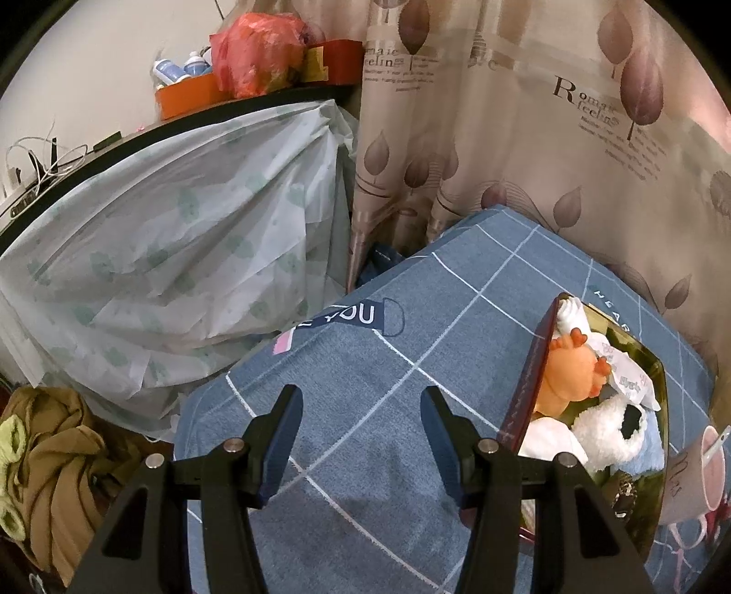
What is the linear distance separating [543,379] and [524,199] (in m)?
0.41

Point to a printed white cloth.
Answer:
(630, 379)

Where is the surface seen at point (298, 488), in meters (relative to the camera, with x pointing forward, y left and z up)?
(0.158, 0.041, -0.116)

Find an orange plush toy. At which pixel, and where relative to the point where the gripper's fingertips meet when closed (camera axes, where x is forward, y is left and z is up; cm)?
(570, 374), offset (2.9, -15.4, -0.9)

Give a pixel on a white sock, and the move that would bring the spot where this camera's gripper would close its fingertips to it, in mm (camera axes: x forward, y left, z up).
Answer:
(548, 439), offset (18, -130, -51)

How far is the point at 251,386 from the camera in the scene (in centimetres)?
20.4

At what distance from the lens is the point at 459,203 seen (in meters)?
0.51

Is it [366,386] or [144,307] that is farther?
[144,307]

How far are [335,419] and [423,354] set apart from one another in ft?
0.31

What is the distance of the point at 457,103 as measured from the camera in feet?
1.33

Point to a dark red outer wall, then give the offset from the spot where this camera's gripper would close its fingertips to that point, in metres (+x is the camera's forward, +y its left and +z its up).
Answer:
[530, 379], offset (0.058, -0.134, -0.017)

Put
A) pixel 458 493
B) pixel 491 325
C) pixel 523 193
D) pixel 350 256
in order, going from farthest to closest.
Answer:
pixel 350 256
pixel 523 193
pixel 491 325
pixel 458 493

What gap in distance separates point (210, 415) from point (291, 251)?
46.0cm

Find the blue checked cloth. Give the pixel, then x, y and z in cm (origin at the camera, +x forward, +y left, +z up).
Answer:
(365, 389), at (21.4, -0.4, -5.8)

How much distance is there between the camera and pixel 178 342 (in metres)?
0.55

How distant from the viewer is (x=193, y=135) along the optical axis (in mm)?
359

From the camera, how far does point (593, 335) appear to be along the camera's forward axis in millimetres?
196

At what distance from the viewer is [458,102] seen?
360 millimetres

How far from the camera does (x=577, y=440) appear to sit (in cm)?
15.5

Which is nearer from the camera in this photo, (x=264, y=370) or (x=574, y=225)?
(x=264, y=370)

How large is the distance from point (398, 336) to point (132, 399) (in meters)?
0.71

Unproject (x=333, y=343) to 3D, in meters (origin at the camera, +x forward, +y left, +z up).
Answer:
(0.235, 0.023, -0.024)

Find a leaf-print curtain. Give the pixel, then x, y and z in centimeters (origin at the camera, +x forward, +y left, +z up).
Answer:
(526, 137), at (36.1, -29.4, 31.6)
